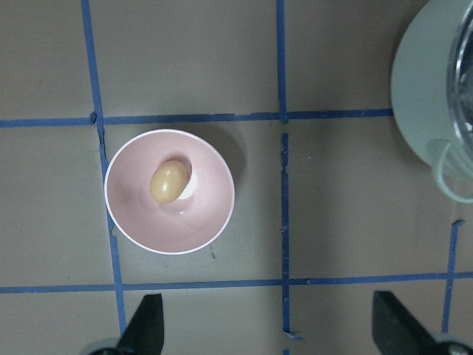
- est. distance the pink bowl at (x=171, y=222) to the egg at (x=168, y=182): 6 cm.
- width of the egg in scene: 6 cm.
